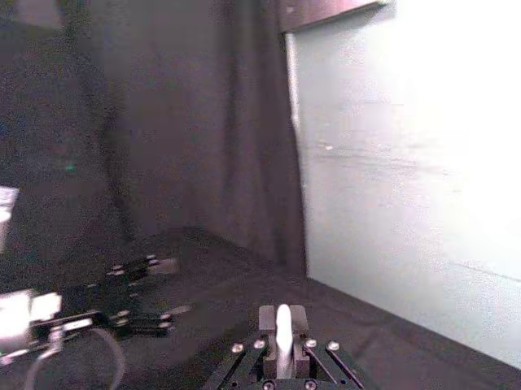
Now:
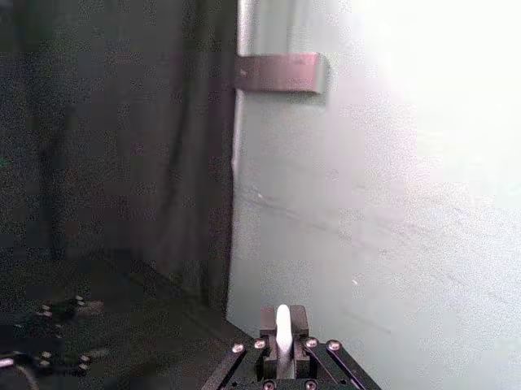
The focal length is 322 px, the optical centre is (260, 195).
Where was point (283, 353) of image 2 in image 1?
moved
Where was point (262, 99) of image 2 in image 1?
[315, 37]
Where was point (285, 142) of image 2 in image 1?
[348, 78]
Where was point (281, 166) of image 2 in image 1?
[347, 108]
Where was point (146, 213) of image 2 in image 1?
[210, 184]
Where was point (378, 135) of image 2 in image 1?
[470, 31]
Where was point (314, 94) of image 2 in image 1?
[379, 7]
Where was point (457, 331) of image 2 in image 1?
out of view
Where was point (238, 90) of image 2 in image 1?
[287, 35]
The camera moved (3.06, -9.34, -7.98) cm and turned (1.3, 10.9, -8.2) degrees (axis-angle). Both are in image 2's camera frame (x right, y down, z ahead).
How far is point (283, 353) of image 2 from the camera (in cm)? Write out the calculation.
Match in image 1: it moved, so can't triangulate
Depth: about 13.6 cm
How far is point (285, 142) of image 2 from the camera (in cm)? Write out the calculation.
Match in image 1: (348, 78)
Lens distortion: small
Corrected for the turn = (348, 78) rotated by (-1.3, -10.9, 8.2) degrees = (299, 99)
Disparity in y = 99 - 142 = -43 px
Pixels from centre = 99 - 195 = -96 px
Depth = (focal length * move down - pixels from centre * move ahead) / disparity = (322 * (-9.34) - (-96) * (-7.98)) / (-43) = (-3007.48 - 766.08) / (-43) = -3773.56 / (-43) = 87.8 cm
